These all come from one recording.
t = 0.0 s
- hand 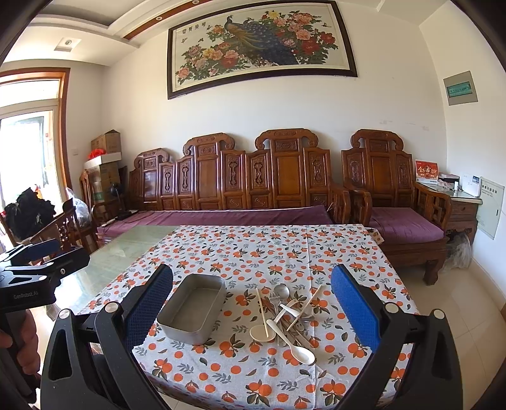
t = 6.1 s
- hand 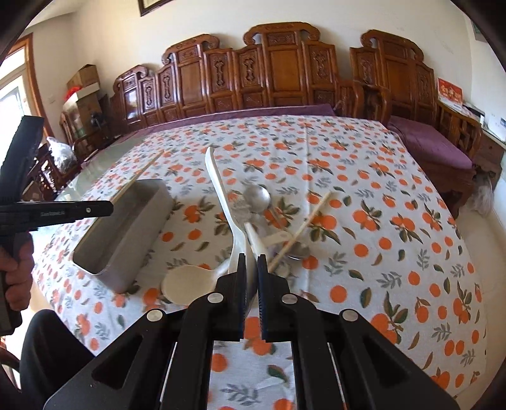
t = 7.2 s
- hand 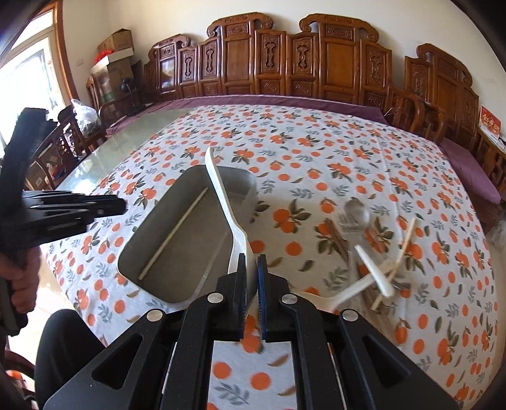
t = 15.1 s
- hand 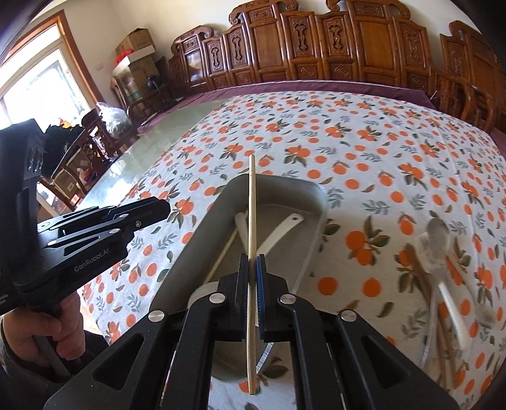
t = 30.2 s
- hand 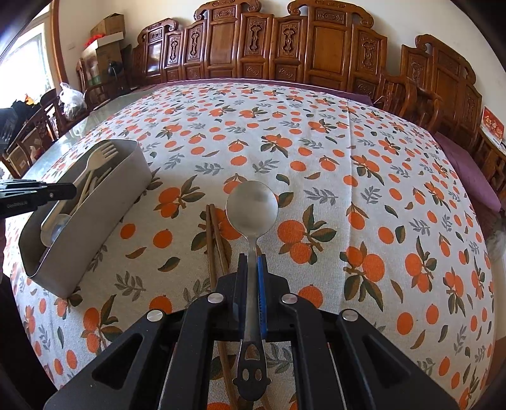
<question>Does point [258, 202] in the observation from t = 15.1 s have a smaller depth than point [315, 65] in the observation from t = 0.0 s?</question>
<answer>yes</answer>
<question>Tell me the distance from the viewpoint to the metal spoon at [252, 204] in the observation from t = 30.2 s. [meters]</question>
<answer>0.16 metres</answer>
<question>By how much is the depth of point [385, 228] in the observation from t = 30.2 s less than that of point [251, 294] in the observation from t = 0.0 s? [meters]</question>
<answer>0.35 metres</answer>
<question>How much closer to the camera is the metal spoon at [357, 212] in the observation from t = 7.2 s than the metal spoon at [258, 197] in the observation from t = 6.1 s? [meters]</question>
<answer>0.05 metres</answer>
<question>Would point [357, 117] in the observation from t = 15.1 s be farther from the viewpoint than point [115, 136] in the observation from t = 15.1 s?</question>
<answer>no</answer>
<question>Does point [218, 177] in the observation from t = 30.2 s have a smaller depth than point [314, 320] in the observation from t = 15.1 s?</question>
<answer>no</answer>
